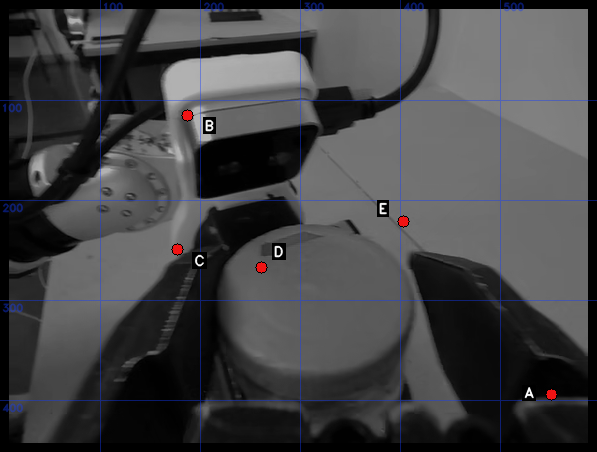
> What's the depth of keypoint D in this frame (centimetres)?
9.4
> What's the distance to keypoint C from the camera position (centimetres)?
17.1
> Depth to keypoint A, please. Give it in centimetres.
6.1
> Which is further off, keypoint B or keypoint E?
keypoint E
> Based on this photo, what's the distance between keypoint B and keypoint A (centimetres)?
11.1
